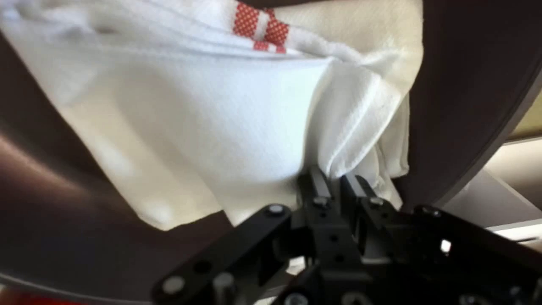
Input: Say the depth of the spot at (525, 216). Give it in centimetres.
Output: Its depth is about 97 centimetres.
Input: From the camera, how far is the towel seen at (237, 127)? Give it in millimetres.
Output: Maybe 144 millimetres.
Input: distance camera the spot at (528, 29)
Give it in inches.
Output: Close to 5 inches.
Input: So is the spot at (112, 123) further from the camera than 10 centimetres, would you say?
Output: Yes.
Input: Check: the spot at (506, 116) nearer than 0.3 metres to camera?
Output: Yes.
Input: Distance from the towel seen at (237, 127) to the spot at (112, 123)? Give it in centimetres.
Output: roughly 6 centimetres
